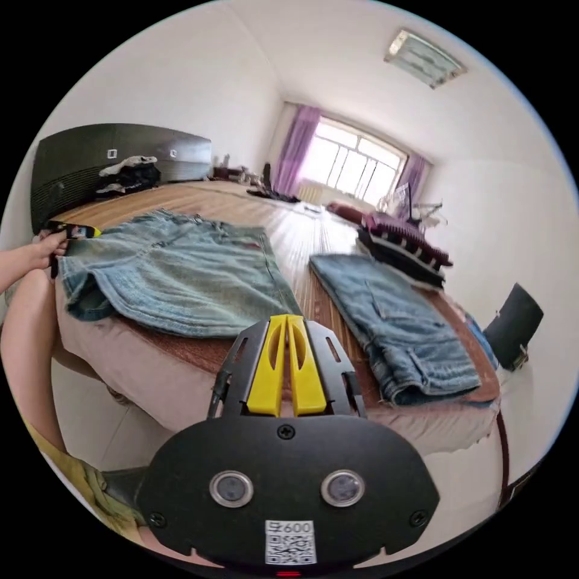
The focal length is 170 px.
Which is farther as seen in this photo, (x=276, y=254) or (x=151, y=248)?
(x=276, y=254)

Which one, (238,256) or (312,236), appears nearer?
(238,256)

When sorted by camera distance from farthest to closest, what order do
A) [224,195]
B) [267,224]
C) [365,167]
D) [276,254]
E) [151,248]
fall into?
[365,167], [224,195], [267,224], [276,254], [151,248]

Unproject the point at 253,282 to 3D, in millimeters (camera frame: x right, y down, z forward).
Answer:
(-107, -47, 549)

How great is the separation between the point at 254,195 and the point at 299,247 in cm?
161.6

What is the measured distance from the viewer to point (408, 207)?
354.9cm

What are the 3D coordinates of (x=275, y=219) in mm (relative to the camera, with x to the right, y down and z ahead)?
(-78, -610, 1267)

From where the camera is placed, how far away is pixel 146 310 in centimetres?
33.5

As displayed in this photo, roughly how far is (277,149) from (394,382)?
760.1 centimetres

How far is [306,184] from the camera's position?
19.263 feet

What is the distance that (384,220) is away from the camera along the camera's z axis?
3.579 feet

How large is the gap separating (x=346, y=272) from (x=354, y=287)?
13.8cm

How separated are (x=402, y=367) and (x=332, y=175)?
7.37 metres

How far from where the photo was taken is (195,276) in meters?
0.49

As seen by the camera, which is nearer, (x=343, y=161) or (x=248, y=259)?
(x=248, y=259)

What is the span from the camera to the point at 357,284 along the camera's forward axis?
0.68m

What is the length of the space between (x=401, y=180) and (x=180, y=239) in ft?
24.78

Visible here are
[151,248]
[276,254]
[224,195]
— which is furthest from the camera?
[224,195]

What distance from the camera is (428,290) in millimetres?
1111

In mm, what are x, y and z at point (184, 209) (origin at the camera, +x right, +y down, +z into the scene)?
(-681, -584, 934)

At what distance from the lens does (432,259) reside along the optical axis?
104.9 centimetres

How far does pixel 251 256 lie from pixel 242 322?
352mm

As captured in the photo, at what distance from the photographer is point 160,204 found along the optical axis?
935 mm
